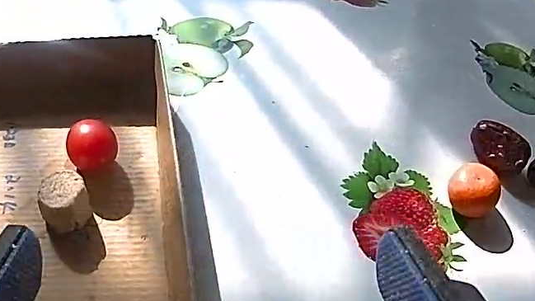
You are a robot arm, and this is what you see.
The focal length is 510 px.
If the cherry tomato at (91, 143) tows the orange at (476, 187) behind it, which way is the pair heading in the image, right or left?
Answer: left
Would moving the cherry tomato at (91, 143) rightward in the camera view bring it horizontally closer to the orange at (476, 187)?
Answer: yes
